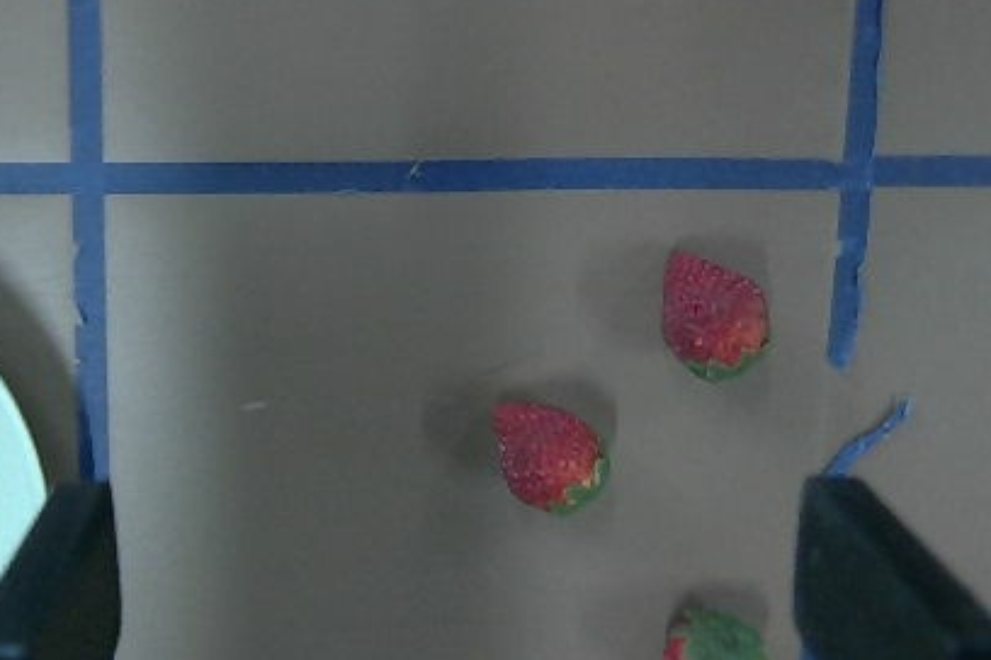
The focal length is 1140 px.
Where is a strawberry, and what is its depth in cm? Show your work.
Position in the image: (717, 306)
Endpoints: (716, 265), (716, 379)
Size in the image = 379 - 265 = 114 px
Actual size ≈ 3.4 cm
Depth = focal length * actual size / size in the image = 1140 * 3.4 / 114 = 34.0 cm
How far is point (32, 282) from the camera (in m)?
0.35
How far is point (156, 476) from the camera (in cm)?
36.2
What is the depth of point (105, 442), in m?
0.36
